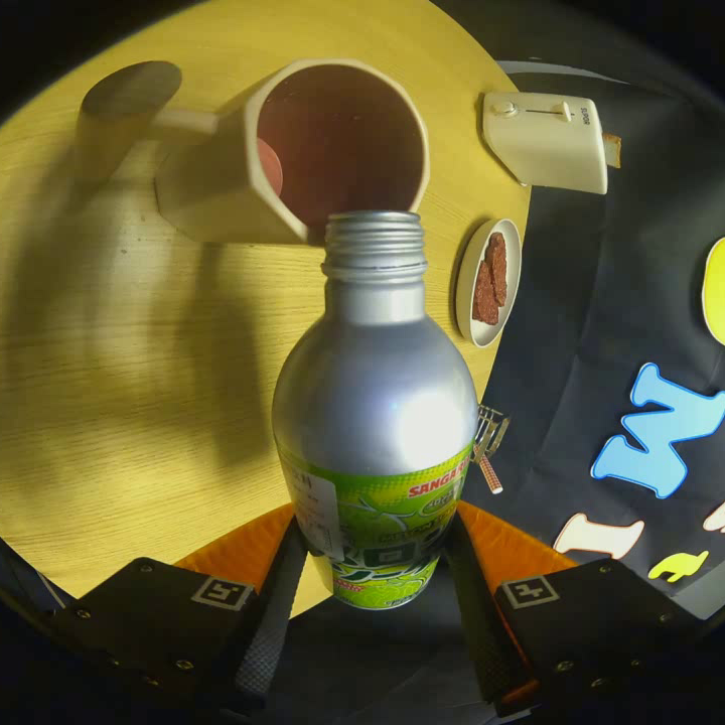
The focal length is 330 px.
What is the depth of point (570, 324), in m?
0.629
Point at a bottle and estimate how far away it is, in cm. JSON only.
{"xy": [375, 391], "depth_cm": 7.8}
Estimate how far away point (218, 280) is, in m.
0.194
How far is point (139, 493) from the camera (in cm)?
18.9
